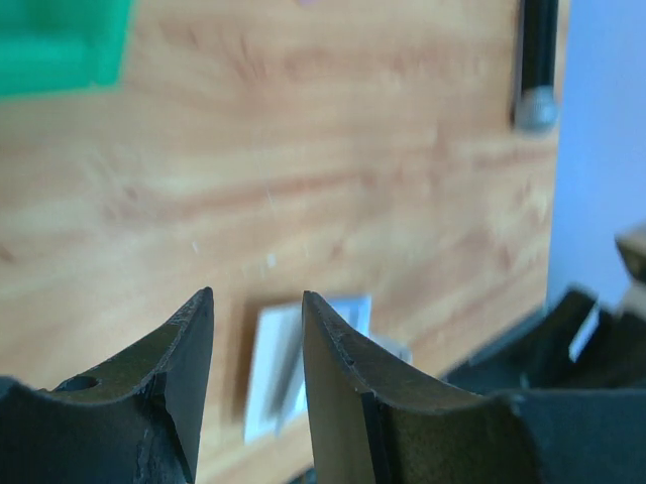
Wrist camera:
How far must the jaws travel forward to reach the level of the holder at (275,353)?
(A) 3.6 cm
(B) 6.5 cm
(B) 6.5 cm
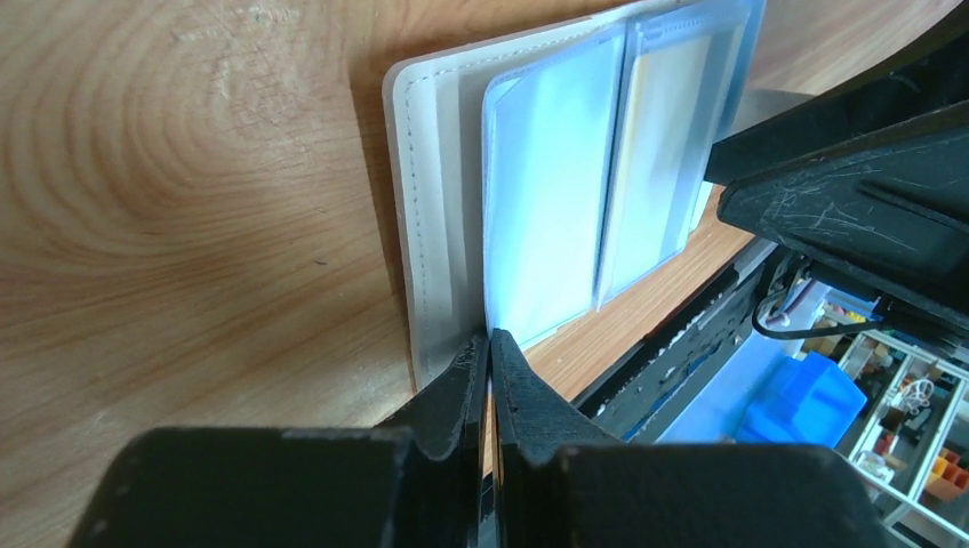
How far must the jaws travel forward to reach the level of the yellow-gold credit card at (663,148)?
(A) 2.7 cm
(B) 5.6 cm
(B) 5.6 cm
